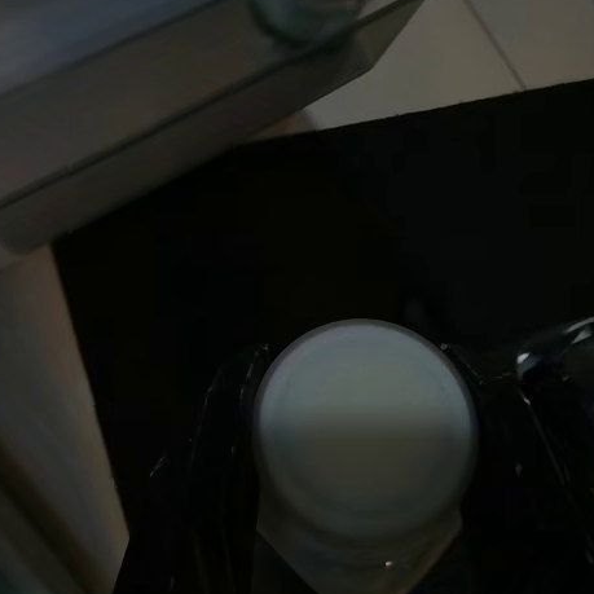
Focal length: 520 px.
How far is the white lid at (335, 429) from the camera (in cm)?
7.8
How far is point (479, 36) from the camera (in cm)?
73.2
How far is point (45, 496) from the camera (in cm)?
55.4
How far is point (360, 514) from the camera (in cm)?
7.5
